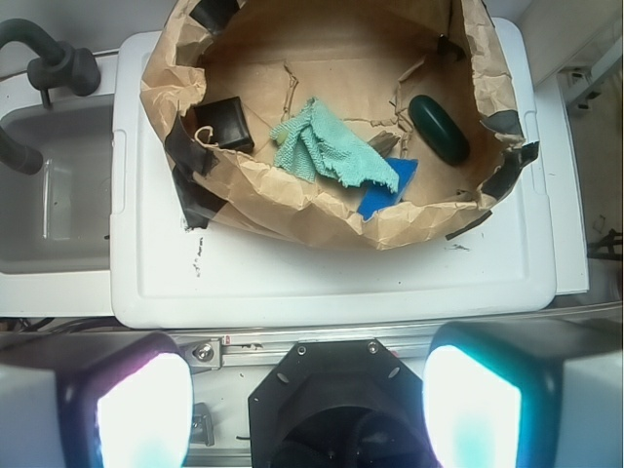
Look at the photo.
[request] How much distance separates the camera from the sink at pixel (49, 195)? Roughly is fine.
[reply] around 30 cm
[request] How much distance separates the camera from the white lid at pixel (331, 268)? Roughly is fine.
[reply] around 28 cm
[request] How much distance separates the camera from the blue cloth at pixel (327, 146)? Roughly is fine.
[reply] around 26 cm
[request] How much distance separates the camera from the spot at (37, 43)? Roughly is fine.
[reply] around 24 cm
[request] How much distance separates the camera from the spot at (207, 398)? Roughly is fine.
[reply] around 27 cm
[request] How much distance separates the camera from the spot at (369, 214)? Roughly is fine.
[reply] around 27 cm
